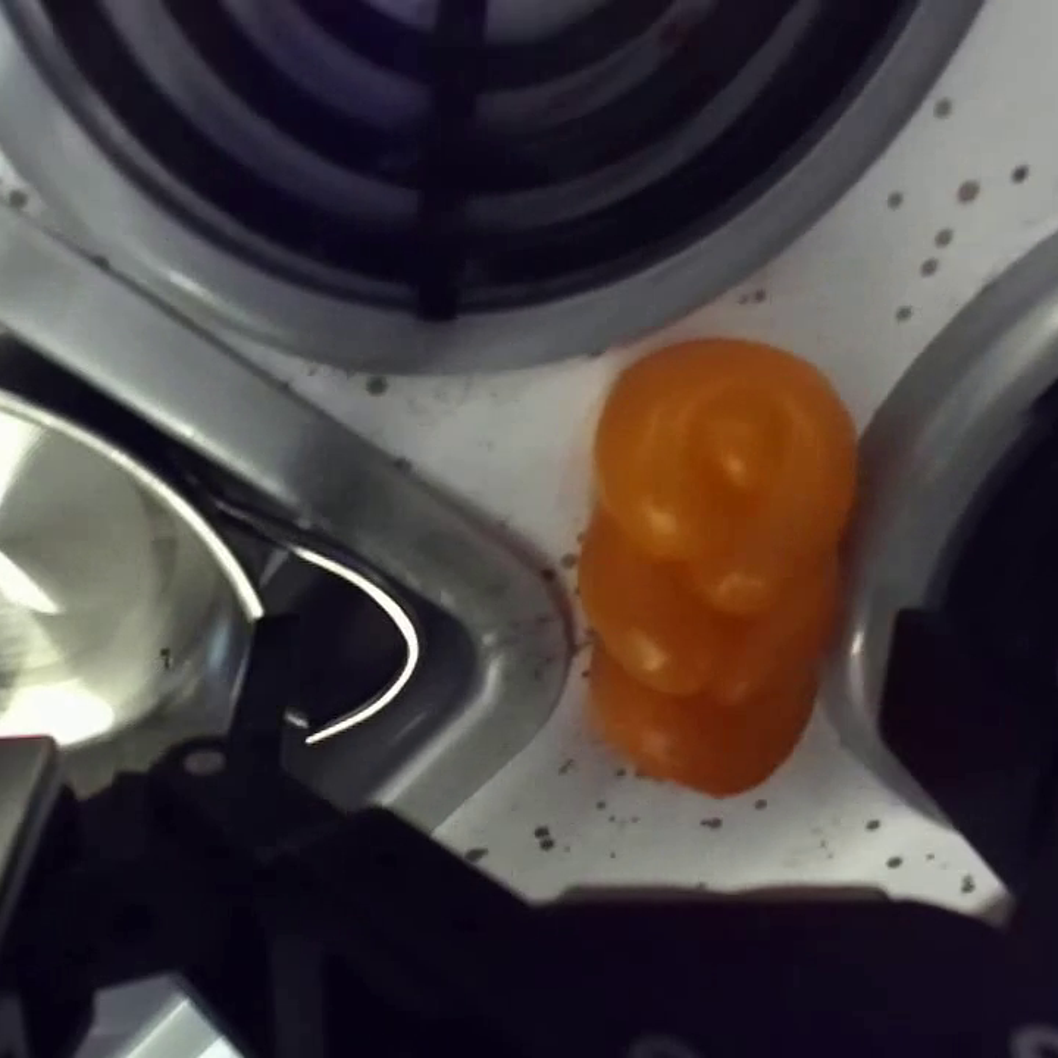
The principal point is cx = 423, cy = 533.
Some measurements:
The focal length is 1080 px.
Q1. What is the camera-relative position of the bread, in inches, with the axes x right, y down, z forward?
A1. (1.6, 0.2, 5.8)

